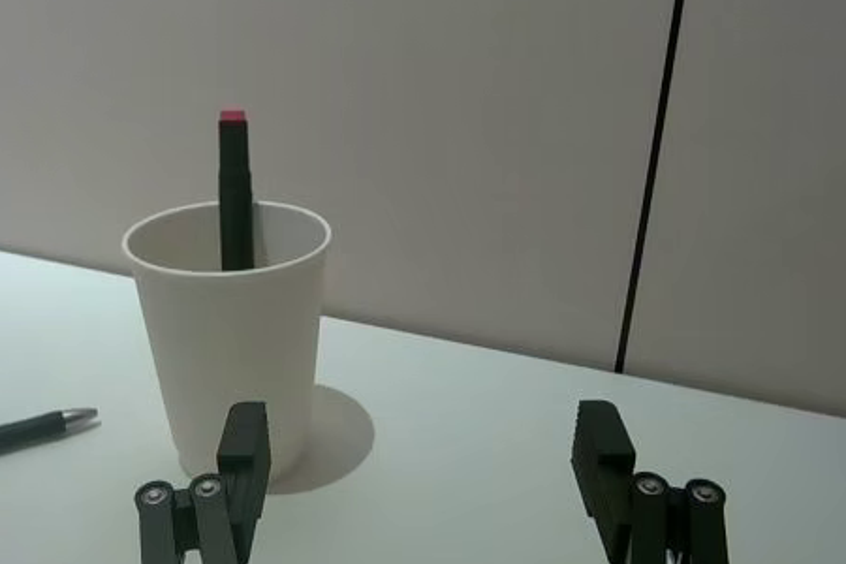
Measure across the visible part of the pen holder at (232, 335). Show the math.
Physical size ≈ 6.9 cm
Edge pixels: (149, 336), (316, 340)
Size in the image = √((316 - 149)² + (340 - 336)²) = 167 px
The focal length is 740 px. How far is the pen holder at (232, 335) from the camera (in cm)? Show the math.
Distance = focal length · physical size / size in the image = 740 · 6.9 / 167 = 30.6 cm
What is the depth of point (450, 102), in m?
0.413
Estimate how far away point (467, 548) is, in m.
0.304
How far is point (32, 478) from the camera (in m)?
0.338
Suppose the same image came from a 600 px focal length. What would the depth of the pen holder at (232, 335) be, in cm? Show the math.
Distance = focal length · physical size / size in the image = 600 · 6.9 / 167 = 24.8 cm
